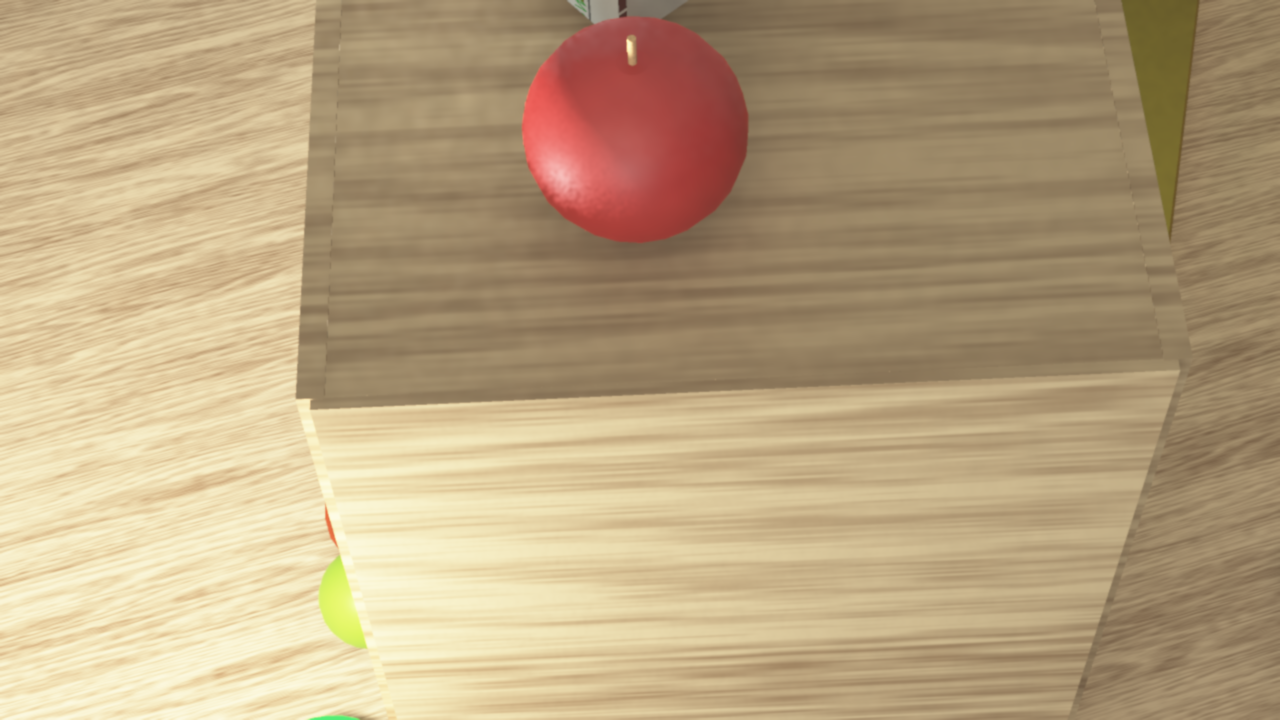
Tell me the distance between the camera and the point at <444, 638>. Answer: 0.79 m
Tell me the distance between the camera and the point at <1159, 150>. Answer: 1.59 m
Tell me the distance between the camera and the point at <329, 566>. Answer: 1.39 m
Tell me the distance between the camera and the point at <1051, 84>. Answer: 0.71 m
